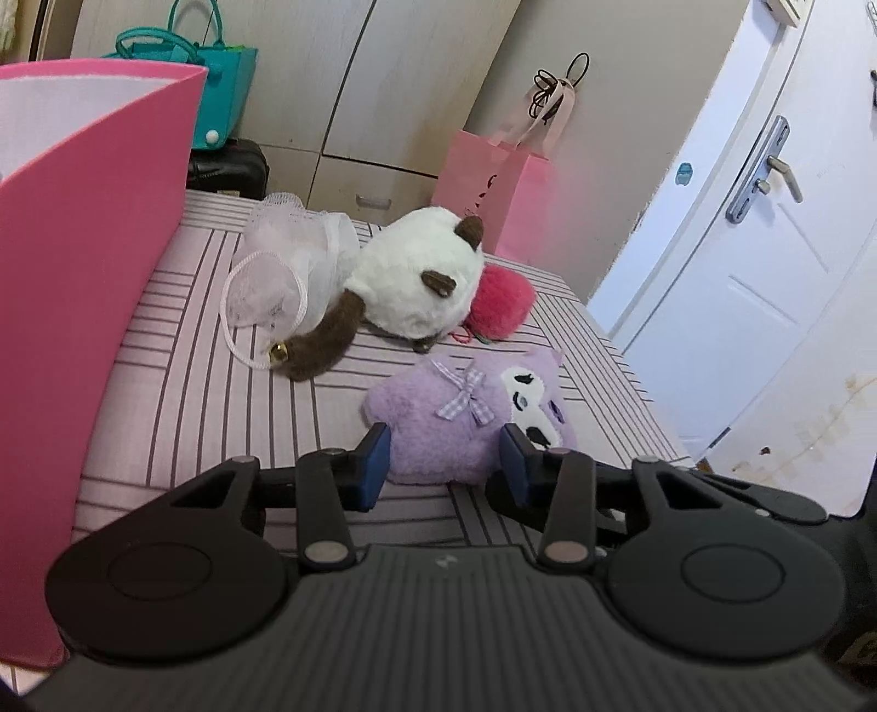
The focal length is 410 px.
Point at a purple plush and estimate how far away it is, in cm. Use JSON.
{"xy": [445, 416], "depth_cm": 16.3}
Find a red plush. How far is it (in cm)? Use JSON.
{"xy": [504, 300], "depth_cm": 26.9}
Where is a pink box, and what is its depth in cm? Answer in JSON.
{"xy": [108, 241], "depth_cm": 11.3}
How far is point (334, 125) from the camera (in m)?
0.872
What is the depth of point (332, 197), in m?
1.012
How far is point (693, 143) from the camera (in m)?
0.454
